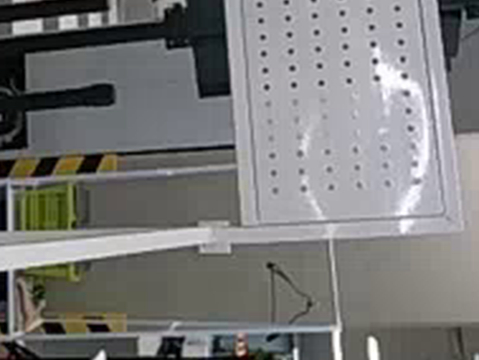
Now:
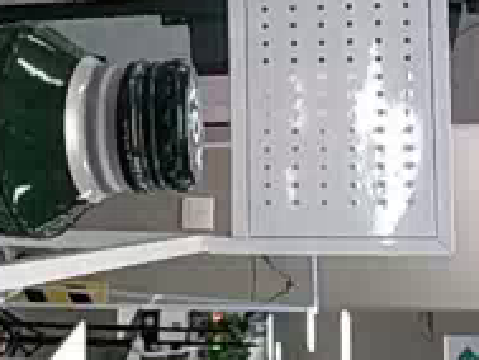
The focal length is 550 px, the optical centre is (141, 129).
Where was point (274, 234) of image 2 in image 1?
[285, 221]
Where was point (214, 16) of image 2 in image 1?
[215, 37]
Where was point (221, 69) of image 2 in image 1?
[225, 89]
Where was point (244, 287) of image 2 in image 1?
[264, 310]
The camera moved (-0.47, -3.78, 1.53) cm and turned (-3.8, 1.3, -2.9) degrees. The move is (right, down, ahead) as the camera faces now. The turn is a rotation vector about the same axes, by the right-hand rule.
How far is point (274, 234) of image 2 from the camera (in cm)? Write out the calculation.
Match in image 1: (285, 221)
Lens distortion: small
Without the rotation = (285, 221) rotated by (3.8, -1.3, 2.9) degrees = (267, 190)
Parallax in y = 190 - 234 = -44 px
Pixels from centre = 190 - 129 = 61 px
Depth = (focal length * move down - pixels from centre * move ahead) / parallax = (550 * (-3.78) - 61 * 1.53) / (-44) = (-2079 - 93.33) / (-44) = -2172.33 / (-44) = 49.4 cm
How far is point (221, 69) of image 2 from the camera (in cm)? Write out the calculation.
Match in image 1: (225, 89)
Lens distortion: small
Without the rotation = (225, 89) rotated by (3.8, -1.3, 2.9) degrees = (216, 56)
Parallax in y = 56 - 69 = -13 px
Pixels from centre = 56 - 129 = -73 px
Depth = (focal length * move down - pixels from centre * move ahead) / parallax = (550 * (-3.78) - (-73) * 1.53) / (-13) = (-2079 - (-111.69)) / (-13) = -1967.31 / (-13) = 151.3 cm
